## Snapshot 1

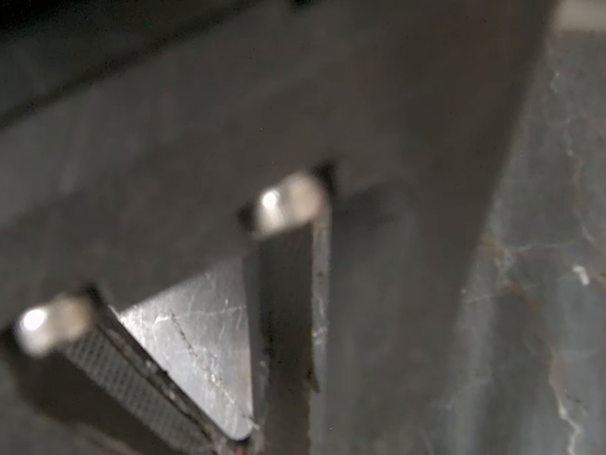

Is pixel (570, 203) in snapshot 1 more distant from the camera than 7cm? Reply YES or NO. YES
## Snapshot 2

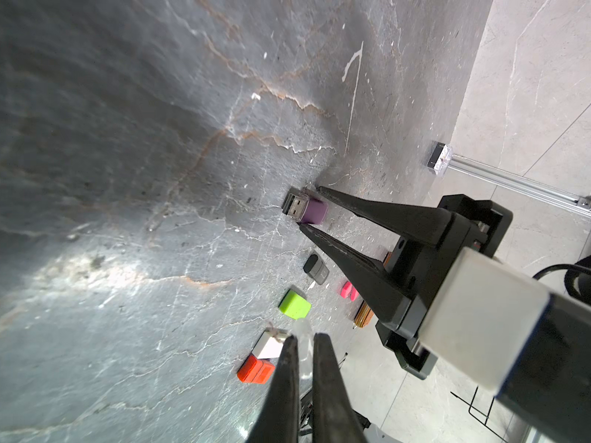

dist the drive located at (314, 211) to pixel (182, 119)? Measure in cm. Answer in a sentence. The distance is about 10.3cm.
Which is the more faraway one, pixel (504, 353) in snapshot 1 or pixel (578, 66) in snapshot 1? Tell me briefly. Pixel (578, 66) in snapshot 1, I'd say.
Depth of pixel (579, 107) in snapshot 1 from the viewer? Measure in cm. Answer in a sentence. I'd say 15.4cm.
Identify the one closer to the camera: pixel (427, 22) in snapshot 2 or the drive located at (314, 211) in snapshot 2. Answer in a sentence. It's the drive located at (314, 211) in snapshot 2.
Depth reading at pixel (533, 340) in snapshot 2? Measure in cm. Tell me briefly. 6.2cm, roughly.
